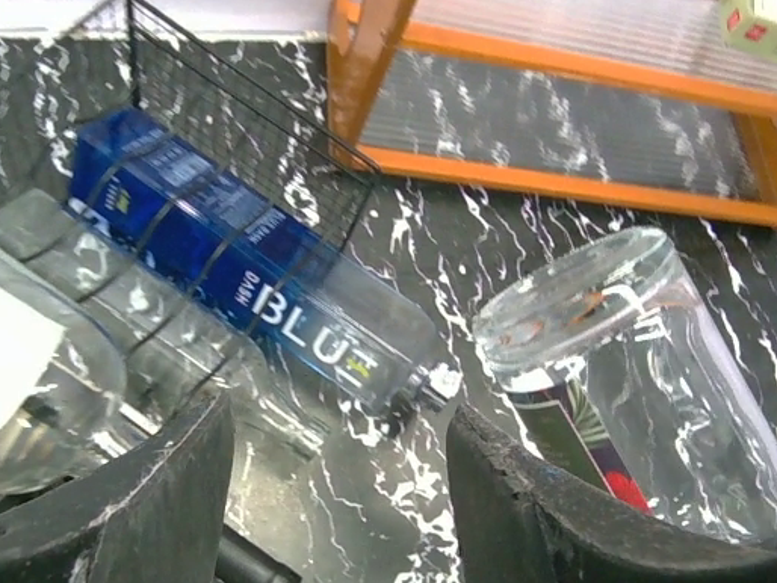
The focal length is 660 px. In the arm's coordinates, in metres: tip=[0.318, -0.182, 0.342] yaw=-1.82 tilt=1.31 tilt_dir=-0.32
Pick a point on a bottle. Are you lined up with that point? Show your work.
Bottle: at (173, 207)
Where the gripper would land, going straight down: (213, 555)
Offset right in the picture ≈ -0.053 m
Offset up in the picture ≈ 0.211 m
Picture right, in the arm's axes = (cos(yaw), sin(yaw)) = (cos(-1.82), sin(-1.82)) = (-0.247, -0.969)
Picture up, in the arm's axes = (-sin(yaw), cos(yaw)) = (0.969, -0.247)
Move = offset right · picture right + offset up · picture up = -0.053 · (-0.247, -0.969) + 0.211 · (0.969, -0.247) = (0.218, -0.001) m
New position = tip + move = (0.318, -0.182) + (0.218, -0.001) = (0.536, -0.183) m
Length of the move = √(0.218² + (-0.001)²) = 0.218 m
Lined up (within 0.02 m)? 0.218 ≥ 0.02, so no
